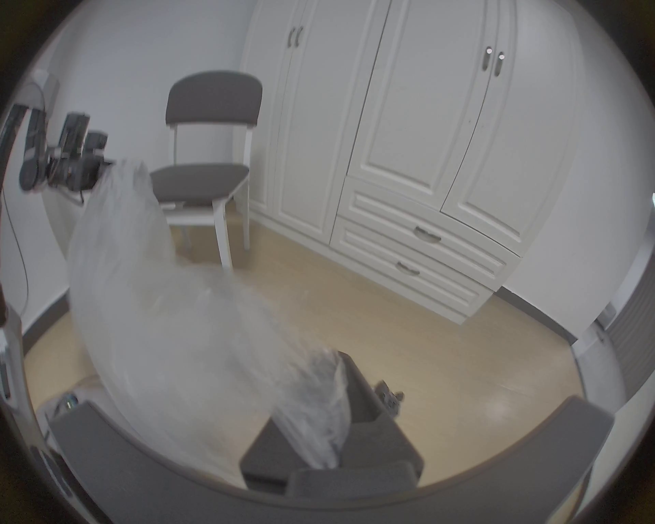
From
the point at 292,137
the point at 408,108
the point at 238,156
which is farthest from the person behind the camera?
the point at 238,156

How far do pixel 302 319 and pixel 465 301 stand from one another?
0.72 metres

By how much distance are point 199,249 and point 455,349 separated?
1.34 meters

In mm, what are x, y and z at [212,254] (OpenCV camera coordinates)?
(-588, -42, 806)

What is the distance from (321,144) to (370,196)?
310mm

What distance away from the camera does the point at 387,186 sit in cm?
63.3

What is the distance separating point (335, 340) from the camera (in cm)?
60.0

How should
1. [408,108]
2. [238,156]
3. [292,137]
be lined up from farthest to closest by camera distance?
[238,156]
[292,137]
[408,108]

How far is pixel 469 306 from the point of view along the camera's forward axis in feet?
2.19

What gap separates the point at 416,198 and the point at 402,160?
0.490ft

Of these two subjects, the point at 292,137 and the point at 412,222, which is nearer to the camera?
the point at 412,222

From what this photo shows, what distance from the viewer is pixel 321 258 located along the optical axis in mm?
961

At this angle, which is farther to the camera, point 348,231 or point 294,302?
point 348,231

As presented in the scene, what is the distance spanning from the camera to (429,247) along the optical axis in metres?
0.65

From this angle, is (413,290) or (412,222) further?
(413,290)

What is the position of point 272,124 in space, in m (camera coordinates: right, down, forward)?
(-0.274, -0.683, 0.719)

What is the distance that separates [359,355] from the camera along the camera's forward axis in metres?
0.57

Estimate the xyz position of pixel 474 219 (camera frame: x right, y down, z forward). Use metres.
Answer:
(0.535, -0.156, 0.522)

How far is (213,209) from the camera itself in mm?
377

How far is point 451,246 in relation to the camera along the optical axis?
60.6cm

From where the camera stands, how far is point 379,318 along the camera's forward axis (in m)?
0.71

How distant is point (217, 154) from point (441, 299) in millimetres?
1666

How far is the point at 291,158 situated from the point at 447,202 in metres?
0.71
